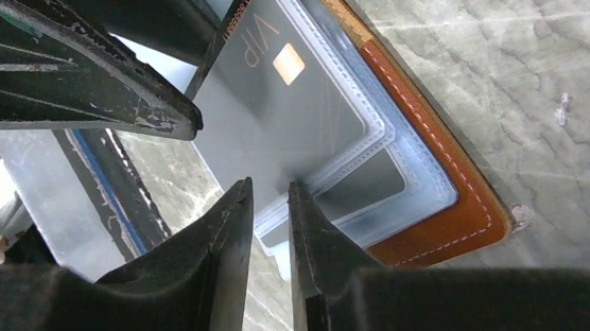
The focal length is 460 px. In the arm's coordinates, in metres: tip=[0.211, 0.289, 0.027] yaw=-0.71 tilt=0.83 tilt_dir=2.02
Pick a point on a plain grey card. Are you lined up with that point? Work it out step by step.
Plain grey card: pixel (283, 123)
Where the gripper would land if lowered vertically: (307, 166)
Error right in the picture: about -0.002 m
Error up in the picture: about 0.021 m
Picture right, in the arm's axes = (cos(yaw), sin(yaw)) = (cos(-0.71), sin(-0.71)) = (0.758, -0.652)
Picture up, in the arm's axes = (-sin(yaw), cos(yaw)) = (0.652, 0.758)
Move = error right * picture right + error up * picture up = -0.002 * (0.758, -0.652) + 0.021 * (0.652, 0.758) = (0.012, 0.017) m
Goal = tip + move = (0.211, 0.289) + (0.012, 0.017) = (0.223, 0.306) m
Length of the move = sqrt(0.012^2 + 0.017^2) = 0.021 m
Lined up (within 0.02 m)? 0.021 >= 0.02, so no
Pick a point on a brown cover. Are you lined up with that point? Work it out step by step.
Brown cover: pixel (471, 225)
Where the gripper would land if lowered vertically: (307, 166)
Error right in the picture: about 0.059 m
Error up in the picture: about 0.015 m, after correcting for the viewing angle (in raw pixels, the point is below the landing spot)
Picture right, in the arm's axes = (cos(yaw), sin(yaw)) = (cos(-0.71), sin(-0.71)) = (0.758, -0.652)
Picture up, in the arm's axes = (-sin(yaw), cos(yaw)) = (0.652, 0.758)
Move = error right * picture right + error up * picture up = 0.059 * (0.758, -0.652) + 0.015 * (0.652, 0.758) = (0.055, -0.027) m
Goal = tip + move = (0.211, 0.289) + (0.055, -0.027) = (0.266, 0.262) m
Length of the move = sqrt(0.055^2 + (-0.027)^2) = 0.061 m
Lined up (within 0.02 m)? 0.061 >= 0.02, so no
